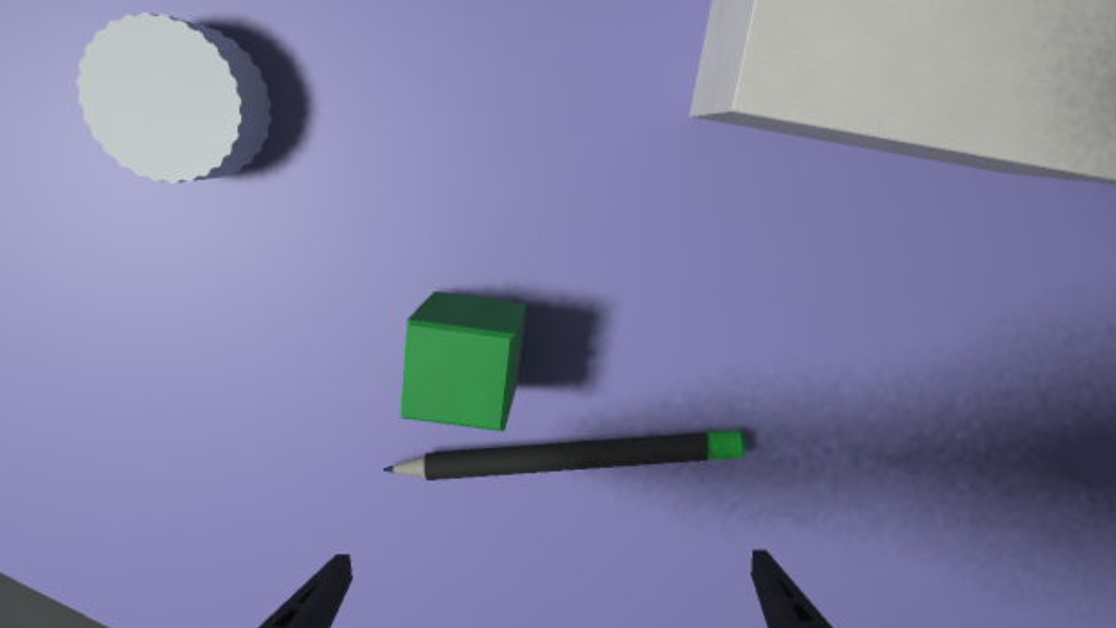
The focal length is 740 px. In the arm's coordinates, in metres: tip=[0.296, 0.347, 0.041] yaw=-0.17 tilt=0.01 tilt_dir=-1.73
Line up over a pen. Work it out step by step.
Pen: at (575, 456)
Where the gripper would land: (563, 434)
Offset right in the picture: about 0.005 m
Offset up in the picture: about -0.004 m
Picture right, in the arm's axes = (cos(yaw), sin(yaw)) = (cos(-0.17), sin(-0.17)) = (0.986, -0.169)
Picture up, in the arm's axes = (-sin(yaw), cos(yaw)) = (0.169, 0.986)
Move = offset right * picture right + offset up * picture up = 0.005 * (0.986, -0.169) + (-0.004) * (0.169, 0.986) = (0.004, -0.005) m
Target = tip + move = (0.296, 0.347) + (0.004, -0.005) = (0.300, 0.342) m
Distance to move = sqrt(0.004^2 + (-0.005)^2) = 0.006 m
Lined up before the move (within 0.02 m)? 0.006 < 0.02, so yes
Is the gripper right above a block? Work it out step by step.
Block: at (461, 360)
Where the gripper would land: (563, 434)
Offset right in the picture: about -0.026 m
Offset up in the picture: about 0.040 m
Picture right, in the arm's axes = (cos(yaw), sin(yaw)) = (cos(-0.17), sin(-0.17)) = (0.986, -0.169)
Picture up, in the arm's axes = (-sin(yaw), cos(yaw)) = (0.169, 0.986)
Move = offset right * picture right + offset up * picture up = -0.026 * (0.986, -0.169) + 0.040 * (0.169, 0.986) = (-0.019, 0.044) m
Target = tip + move = (0.296, 0.347) + (-0.019, 0.044) = (0.277, 0.391) m
Distance to move = sqrt((-0.019)^2 + 0.044^2) = 0.048 m
Lined up (within 0.02 m)? 0.048 >= 0.02, so no
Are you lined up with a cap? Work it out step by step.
Cap: at (173, 98)
Where the gripper would land: (563, 434)
Offset right in the picture: about -0.107 m
Offset up in the picture: about 0.113 m
Picture right, in the arm's axes = (cos(yaw), sin(yaw)) = (cos(-0.17), sin(-0.17)) = (0.986, -0.169)
Picture up, in the arm's axes = (-sin(yaw), cos(yaw)) = (0.169, 0.986)
Move = offset right * picture right + offset up * picture up = -0.107 * (0.986, -0.169) + 0.113 * (0.169, 0.986) = (-0.086, 0.130) m
Target = tip + move = (0.296, 0.347) + (-0.086, 0.130) = (0.210, 0.477) m
Distance to move = sqrt((-0.086)^2 + 0.130^2) = 0.156 m
Lined up (within 0.02 m)? 0.156 >= 0.02, so no
